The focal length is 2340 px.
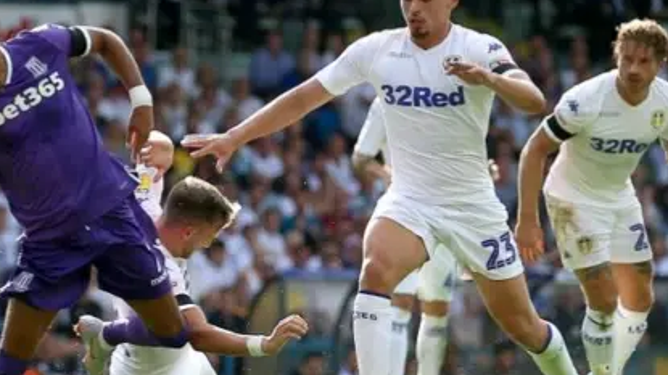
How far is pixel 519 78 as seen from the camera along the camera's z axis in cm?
1180

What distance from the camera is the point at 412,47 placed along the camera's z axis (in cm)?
1232

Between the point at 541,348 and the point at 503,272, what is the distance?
1.62ft

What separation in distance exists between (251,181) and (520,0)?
6.89m

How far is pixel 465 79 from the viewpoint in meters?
11.5

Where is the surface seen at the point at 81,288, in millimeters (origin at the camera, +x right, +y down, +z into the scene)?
(-1279, 513, 11828)

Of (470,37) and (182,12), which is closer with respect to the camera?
(470,37)

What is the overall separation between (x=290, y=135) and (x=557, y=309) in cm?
548

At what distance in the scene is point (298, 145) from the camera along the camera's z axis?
25362mm

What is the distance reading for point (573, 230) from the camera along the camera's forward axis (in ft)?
48.6

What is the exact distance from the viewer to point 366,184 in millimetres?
24494

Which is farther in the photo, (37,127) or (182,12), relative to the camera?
(182,12)

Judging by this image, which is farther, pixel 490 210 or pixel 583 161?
pixel 583 161

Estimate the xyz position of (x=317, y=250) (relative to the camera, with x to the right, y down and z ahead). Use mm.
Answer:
(-161, 627, 23386)

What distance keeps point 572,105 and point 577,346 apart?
6.64m

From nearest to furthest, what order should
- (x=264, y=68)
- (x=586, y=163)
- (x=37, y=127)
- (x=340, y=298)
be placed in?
(x=37, y=127) → (x=586, y=163) → (x=340, y=298) → (x=264, y=68)

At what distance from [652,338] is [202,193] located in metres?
10.5

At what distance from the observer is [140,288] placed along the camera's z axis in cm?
1163

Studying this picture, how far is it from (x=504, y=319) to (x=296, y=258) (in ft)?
36.0

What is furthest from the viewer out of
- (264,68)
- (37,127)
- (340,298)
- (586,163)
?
(264,68)

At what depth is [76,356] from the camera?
806 inches

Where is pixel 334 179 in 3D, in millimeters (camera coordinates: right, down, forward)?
(0, -86, 25005)

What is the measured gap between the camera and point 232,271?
22.7 m
